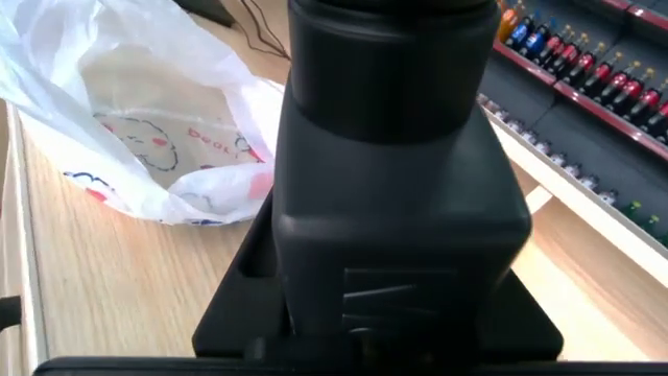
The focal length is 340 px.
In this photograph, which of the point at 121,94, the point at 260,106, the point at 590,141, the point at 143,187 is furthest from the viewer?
the point at 590,141

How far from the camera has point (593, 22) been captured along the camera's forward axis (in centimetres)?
191.1

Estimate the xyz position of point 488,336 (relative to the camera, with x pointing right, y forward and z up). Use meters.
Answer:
(0.031, 0.067, -0.030)

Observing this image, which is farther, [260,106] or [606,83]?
[606,83]

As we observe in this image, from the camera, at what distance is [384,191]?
0.175 feet

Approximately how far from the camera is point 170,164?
0.274 meters

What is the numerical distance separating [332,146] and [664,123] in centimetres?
233.4

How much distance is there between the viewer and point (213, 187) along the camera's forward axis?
9.61 inches

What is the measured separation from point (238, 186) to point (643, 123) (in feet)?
7.286

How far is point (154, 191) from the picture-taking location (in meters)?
0.202

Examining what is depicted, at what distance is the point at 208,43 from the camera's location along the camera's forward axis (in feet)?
1.300

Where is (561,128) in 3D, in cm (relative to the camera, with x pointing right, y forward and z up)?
(115.1, 169.4, 29.0)

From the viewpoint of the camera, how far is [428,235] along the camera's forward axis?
5.2cm

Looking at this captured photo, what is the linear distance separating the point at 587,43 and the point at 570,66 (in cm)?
15.6

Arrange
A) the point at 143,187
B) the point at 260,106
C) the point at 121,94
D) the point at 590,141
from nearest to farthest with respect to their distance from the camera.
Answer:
the point at 143,187, the point at 121,94, the point at 260,106, the point at 590,141

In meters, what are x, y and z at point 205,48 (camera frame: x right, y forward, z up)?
(-0.148, 0.395, 0.161)

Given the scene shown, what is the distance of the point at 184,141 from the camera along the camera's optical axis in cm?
30.7

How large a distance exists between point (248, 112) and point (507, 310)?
0.420m

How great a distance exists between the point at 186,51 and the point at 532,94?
6.329 ft

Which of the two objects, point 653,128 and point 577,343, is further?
point 653,128

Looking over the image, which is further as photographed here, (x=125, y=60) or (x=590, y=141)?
(x=590, y=141)

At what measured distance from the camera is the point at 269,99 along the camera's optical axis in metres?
0.445

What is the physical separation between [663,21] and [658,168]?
74.8 centimetres
